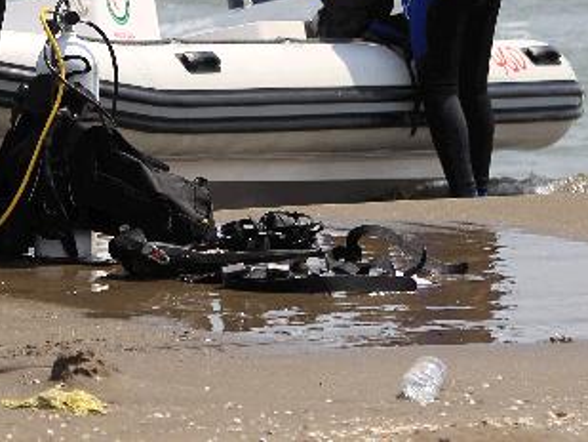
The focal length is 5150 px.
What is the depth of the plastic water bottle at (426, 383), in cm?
960.2
